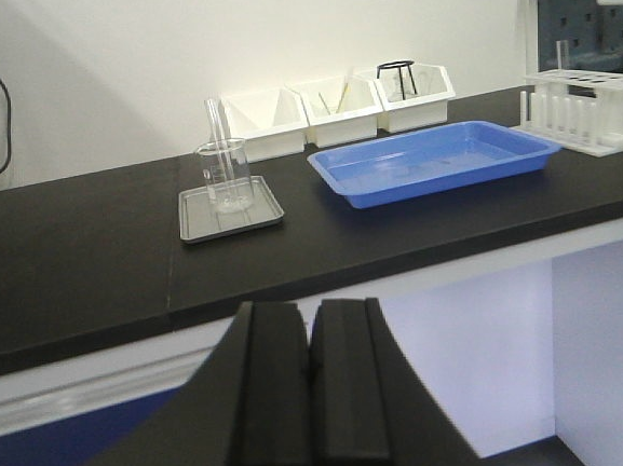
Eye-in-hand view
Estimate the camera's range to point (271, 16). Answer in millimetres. Its depth is about 1190 millimetres.
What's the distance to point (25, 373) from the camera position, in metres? That's 0.56 metres.
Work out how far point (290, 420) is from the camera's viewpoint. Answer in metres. Point (290, 420) sits about 0.08 metres away.
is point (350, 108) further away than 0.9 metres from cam yes
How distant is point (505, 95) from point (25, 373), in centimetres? The distance is about 116 centimetres.
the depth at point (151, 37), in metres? Around 1.15 metres.
